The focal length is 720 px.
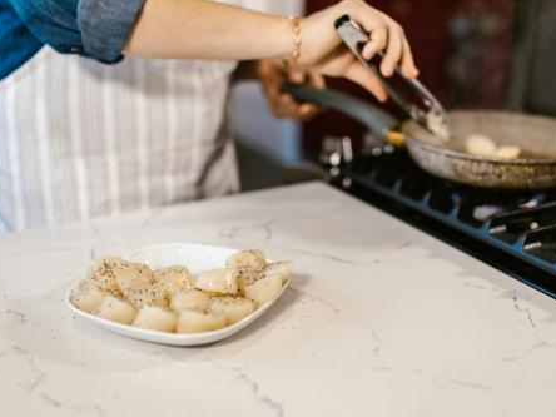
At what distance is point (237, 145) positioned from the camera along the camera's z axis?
2.82 m

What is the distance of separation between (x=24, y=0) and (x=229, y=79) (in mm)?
499

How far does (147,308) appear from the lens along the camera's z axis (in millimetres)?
672

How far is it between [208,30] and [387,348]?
1.48 feet

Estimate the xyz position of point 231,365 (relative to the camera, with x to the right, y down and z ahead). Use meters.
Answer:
(-0.04, 0.14, 0.65)

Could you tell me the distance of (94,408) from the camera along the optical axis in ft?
1.95

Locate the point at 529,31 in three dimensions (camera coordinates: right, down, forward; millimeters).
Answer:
(943, -663, 2653)

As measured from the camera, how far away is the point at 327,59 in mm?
1011

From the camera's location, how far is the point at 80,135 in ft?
3.93

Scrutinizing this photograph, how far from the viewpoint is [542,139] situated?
114 cm

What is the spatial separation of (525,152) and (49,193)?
30.8 inches

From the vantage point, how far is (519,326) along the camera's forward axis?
72 centimetres

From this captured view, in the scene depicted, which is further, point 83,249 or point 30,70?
point 30,70

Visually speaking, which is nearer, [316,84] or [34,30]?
[34,30]

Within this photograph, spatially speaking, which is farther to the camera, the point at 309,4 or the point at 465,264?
the point at 309,4

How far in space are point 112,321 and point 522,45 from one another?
2.42 metres

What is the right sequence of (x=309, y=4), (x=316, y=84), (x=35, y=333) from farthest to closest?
(x=309, y=4) → (x=316, y=84) → (x=35, y=333)

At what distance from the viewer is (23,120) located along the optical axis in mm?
1163

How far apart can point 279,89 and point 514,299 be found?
2.28 feet

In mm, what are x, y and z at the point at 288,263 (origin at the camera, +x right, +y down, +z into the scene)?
(11, 58, 759)

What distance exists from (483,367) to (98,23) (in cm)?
58

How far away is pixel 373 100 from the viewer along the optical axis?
2634 millimetres

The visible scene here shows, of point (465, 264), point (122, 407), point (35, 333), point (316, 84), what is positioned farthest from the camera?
point (316, 84)
